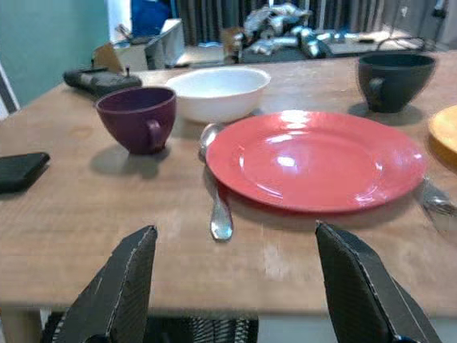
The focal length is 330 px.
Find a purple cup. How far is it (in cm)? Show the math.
Pixel: (137, 116)
Opposite edges: (101, 120), (174, 120)
Size in pixels = 174 - 101 = 73 px
Real size ≈ 8.8 cm
Distance from the camera = focal length × real size / size in pixels = 330 × 8.8 / 73 = 39.8 cm
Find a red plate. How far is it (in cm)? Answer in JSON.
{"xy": [294, 160], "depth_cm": 36.0}
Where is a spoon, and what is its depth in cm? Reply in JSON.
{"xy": [220, 223], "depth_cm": 28.6}
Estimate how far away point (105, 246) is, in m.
0.28
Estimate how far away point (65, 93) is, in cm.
71.7
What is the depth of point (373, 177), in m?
0.31
